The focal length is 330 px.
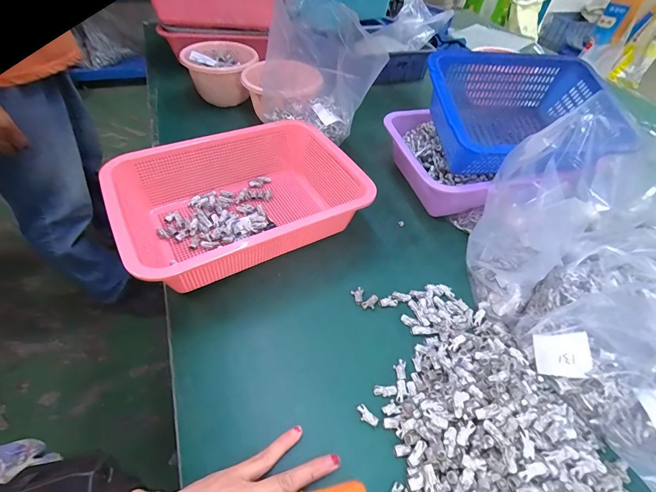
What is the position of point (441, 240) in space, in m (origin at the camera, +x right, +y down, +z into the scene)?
(0.168, -0.008, 0.485)

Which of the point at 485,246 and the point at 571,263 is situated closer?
the point at 571,263

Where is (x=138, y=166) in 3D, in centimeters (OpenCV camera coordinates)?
(-24.8, -10.4, 42.8)

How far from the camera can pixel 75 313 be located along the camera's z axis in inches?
42.05

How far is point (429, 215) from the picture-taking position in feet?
1.678

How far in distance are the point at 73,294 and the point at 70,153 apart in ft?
1.882

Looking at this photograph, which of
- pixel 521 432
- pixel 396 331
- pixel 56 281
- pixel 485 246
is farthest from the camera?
pixel 56 281

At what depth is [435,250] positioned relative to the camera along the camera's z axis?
46.9 centimetres

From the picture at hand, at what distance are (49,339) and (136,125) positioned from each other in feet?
3.129

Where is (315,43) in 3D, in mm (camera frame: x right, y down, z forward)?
(-19, -311, 503)

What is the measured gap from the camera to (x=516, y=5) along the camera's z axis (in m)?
1.992

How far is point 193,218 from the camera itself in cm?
44.4

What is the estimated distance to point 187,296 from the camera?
0.379m

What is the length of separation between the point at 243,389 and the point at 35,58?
77.2 centimetres

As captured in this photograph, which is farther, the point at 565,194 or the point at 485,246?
the point at 485,246

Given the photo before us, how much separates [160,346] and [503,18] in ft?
8.418

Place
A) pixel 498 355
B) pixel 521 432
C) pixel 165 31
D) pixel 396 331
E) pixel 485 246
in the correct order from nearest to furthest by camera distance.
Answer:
pixel 521 432 → pixel 498 355 → pixel 396 331 → pixel 485 246 → pixel 165 31

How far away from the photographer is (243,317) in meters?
0.380

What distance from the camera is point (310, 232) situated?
1.315 feet

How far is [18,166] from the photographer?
28.72 inches

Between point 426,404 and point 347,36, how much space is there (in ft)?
1.625

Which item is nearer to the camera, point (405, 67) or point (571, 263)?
point (571, 263)

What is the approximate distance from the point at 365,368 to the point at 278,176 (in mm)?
333
